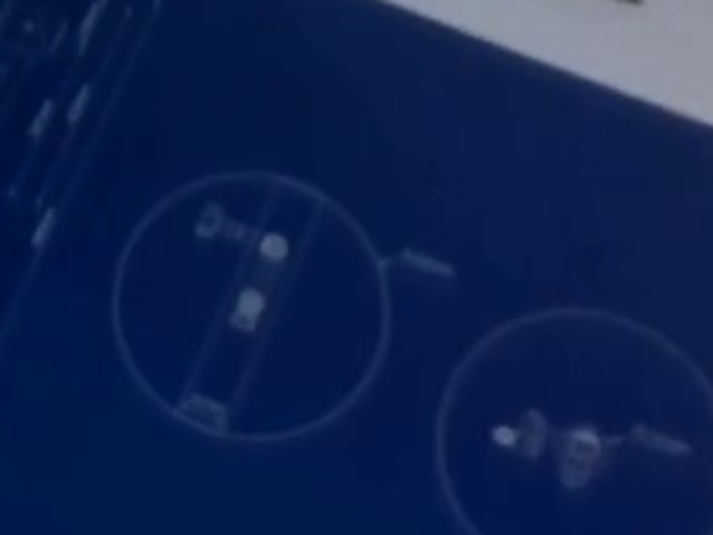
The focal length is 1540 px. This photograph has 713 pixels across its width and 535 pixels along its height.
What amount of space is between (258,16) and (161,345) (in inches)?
2.33

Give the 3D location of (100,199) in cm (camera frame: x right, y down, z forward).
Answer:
(-4.3, -1.1, 25.6)

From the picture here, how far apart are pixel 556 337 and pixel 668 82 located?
0.153 ft

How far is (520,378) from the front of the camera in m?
0.245

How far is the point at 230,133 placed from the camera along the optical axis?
10.15 inches

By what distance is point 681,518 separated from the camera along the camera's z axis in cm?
23.8

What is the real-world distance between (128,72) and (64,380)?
54mm

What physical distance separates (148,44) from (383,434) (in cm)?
7.8

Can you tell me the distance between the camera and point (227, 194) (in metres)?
0.255

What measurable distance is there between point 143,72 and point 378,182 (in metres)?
0.045

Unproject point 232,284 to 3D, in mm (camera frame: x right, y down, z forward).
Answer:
(-20, 3, 251)

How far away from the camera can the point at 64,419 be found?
0.810 feet

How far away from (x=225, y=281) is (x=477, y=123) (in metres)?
0.049

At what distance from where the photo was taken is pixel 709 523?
0.238 m

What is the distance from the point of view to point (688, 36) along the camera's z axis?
0.259 metres

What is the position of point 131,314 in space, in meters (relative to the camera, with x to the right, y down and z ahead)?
(-0.037, 0.008, 0.251)

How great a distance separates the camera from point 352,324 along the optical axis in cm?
24.8

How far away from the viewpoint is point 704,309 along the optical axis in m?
0.247
